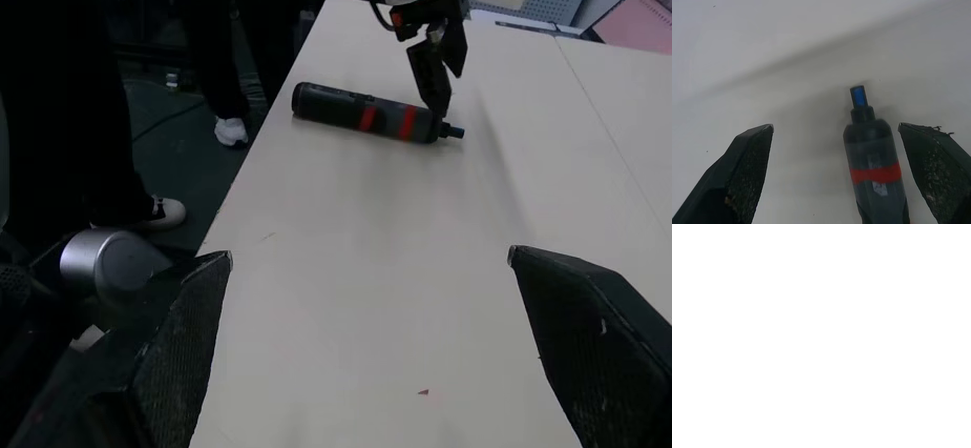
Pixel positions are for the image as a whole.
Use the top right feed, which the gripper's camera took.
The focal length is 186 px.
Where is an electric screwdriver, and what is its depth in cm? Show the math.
Location: (873, 159)
Endpoints: (848, 161), (896, 152)
Apparent span = sqrt((896 - 848)^2 + (161 - 152)^2) = 49 px
True span: about 3.5 cm
Distance = focal length * true span / apparent span = 186 * 3.5 / 49 = 13.3 cm
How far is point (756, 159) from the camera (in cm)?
7.7
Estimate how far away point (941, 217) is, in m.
0.068
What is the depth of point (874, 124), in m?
0.129
